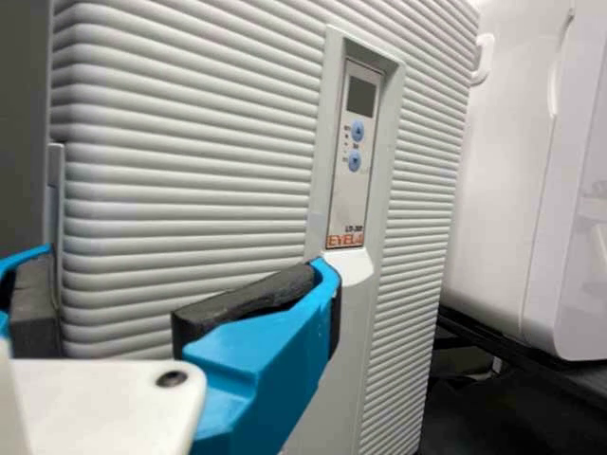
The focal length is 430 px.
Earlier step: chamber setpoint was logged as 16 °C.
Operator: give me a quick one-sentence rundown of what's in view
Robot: A blue gripper with black pads is in front of a light grey, ribbed EYELA unit with a small control panel, with a white rounded appliance to the right.
Operator: how far away is pixel (100, 143) from the camera in this shot
Answer in a sentence.
Robot: The estimated depth of pixel (100, 143) from the camera is 0.166 meters.
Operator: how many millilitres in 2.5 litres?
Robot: 2500 mL
Operator: Determine the distance from pixel (559, 23) to the control panel at (355, 151). Answer in a sentence.
Robot: The estimated distance from the control panel at (355, 151) to pixel (559, 23) is 0.243 meters.
Operator: How far is the control panel at (355, 151) from where the picture was taken? Answer in a sentence.
Robot: The control panel at (355, 151) has a depth from the camera of 0.274 meters.
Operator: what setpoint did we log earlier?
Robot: 16 °C
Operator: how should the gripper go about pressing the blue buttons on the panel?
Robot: Approach straight on and press gently with one closed fingertip so it doesn't hit the neighbouring button.
